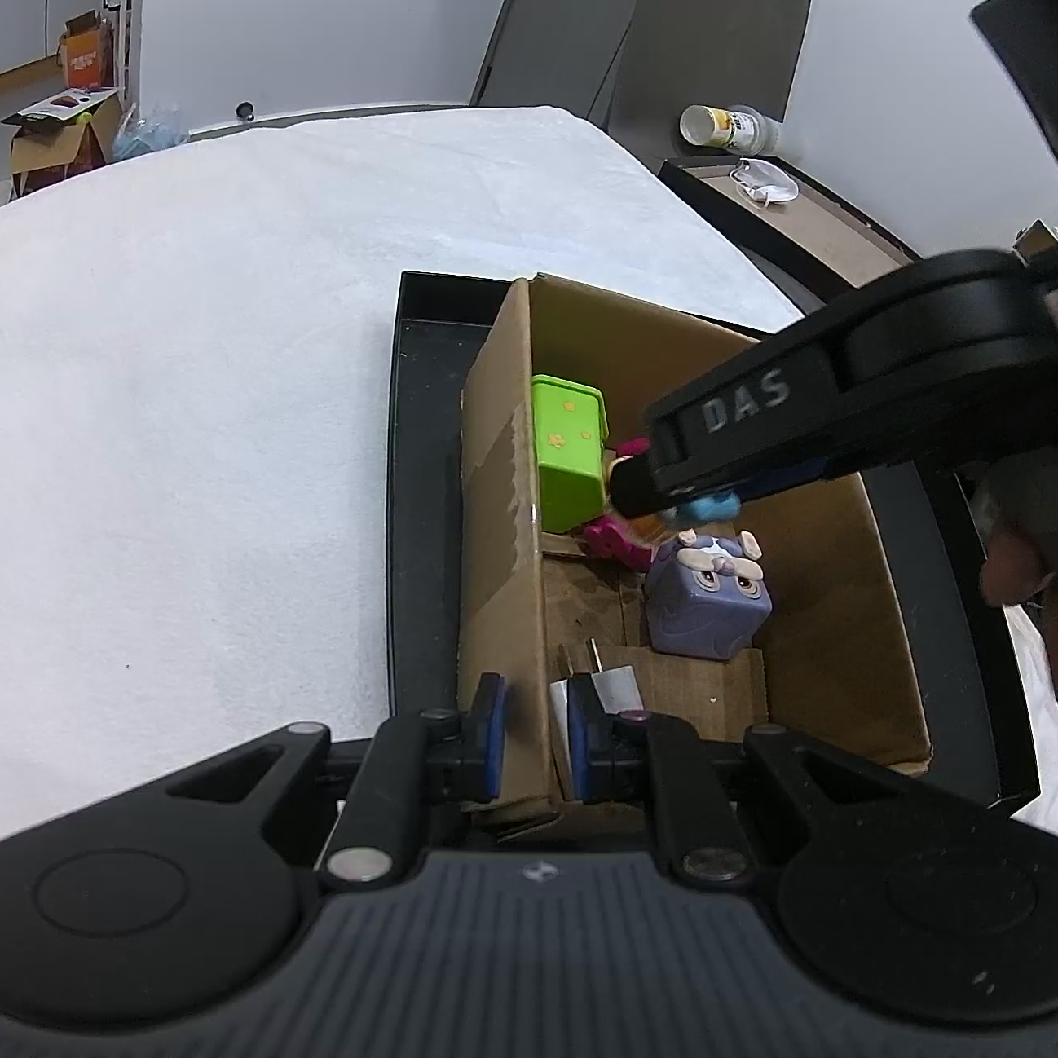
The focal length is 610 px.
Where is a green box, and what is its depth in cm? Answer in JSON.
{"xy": [568, 451], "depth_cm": 24.5}
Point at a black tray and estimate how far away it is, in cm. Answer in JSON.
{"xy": [423, 454], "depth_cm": 29.5}
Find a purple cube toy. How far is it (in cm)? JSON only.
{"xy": [707, 597], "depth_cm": 24.2}
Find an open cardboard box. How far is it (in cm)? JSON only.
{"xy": [500, 520], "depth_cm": 19.3}
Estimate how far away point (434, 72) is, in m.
1.237
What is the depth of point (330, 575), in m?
0.253
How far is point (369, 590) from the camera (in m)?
0.255
